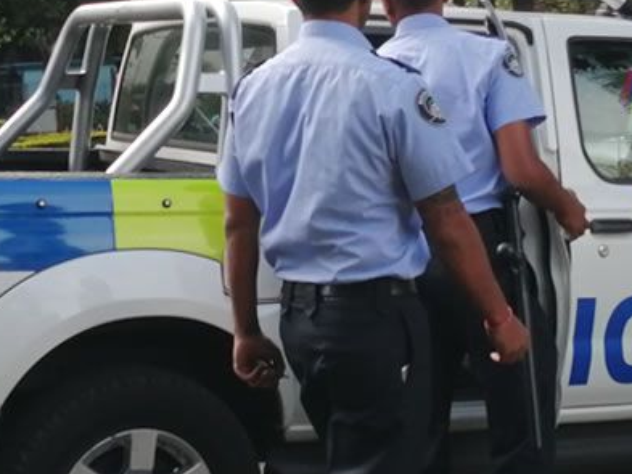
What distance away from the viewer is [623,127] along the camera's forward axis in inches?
254

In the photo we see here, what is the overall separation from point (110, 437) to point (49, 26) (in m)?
29.1

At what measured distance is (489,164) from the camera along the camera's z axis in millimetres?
5157

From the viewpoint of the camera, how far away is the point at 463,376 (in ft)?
17.9

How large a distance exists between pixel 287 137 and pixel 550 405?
118 centimetres

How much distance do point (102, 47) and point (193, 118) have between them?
2.71 feet

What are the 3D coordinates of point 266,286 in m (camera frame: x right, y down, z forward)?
(-0.15, 0.15, 5.83)

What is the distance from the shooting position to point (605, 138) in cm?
639

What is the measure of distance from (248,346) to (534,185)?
0.86m

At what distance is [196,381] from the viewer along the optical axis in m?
5.71

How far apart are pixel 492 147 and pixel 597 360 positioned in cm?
129

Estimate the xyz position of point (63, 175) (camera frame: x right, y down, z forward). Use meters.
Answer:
(-0.71, -0.17, 5.58)

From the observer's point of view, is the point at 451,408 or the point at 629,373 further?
the point at 629,373

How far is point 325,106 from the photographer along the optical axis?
4.45m

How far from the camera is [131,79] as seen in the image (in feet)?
23.1

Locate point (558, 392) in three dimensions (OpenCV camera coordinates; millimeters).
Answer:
(730, 469, 5957)

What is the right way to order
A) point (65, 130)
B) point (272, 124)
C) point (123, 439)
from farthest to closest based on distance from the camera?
point (65, 130), point (123, 439), point (272, 124)

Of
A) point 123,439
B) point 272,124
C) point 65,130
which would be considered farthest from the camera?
point 65,130

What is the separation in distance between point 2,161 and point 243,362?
108 inches

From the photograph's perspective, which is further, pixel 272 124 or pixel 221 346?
pixel 221 346

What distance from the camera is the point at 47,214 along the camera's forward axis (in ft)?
17.9

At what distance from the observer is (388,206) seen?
4.47 m
